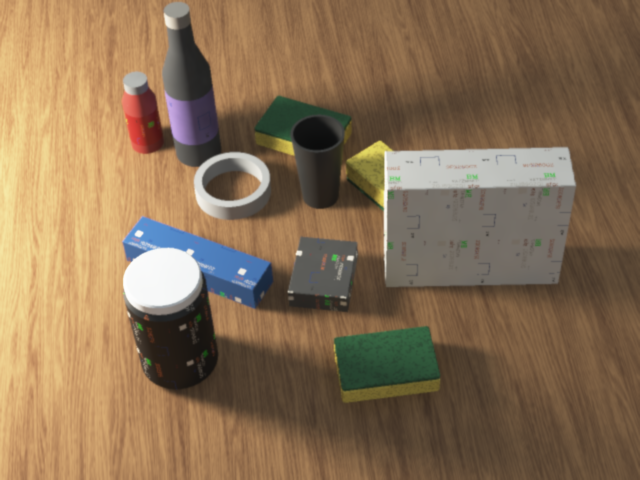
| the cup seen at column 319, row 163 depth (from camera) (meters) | 1.40 |
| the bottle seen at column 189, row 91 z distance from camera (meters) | 1.43 |
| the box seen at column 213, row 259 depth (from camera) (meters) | 1.37 |
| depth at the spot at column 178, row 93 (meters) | 1.43 |
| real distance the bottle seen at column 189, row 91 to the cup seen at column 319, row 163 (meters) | 0.18 |
